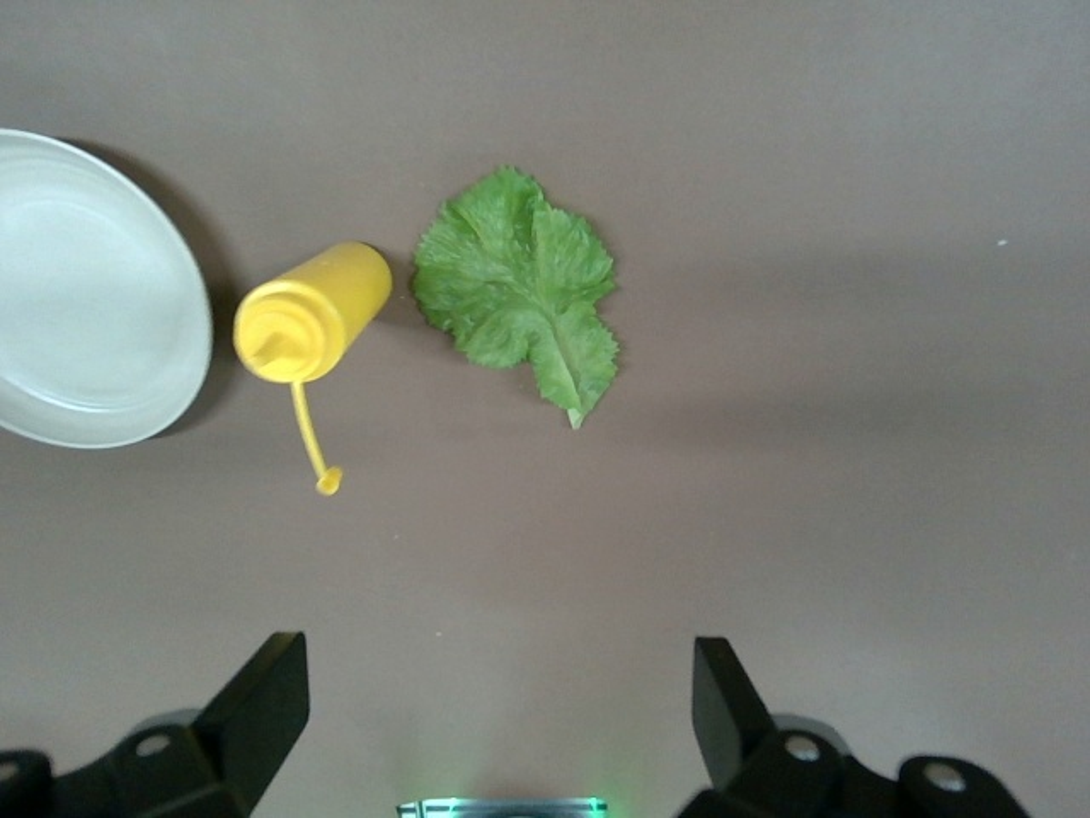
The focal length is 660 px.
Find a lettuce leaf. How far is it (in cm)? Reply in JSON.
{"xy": [520, 290], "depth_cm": 41.1}
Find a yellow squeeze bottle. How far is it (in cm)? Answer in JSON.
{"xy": [310, 317], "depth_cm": 28.3}
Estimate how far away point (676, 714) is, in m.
0.565
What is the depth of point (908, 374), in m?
0.446
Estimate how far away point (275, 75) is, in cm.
37.9
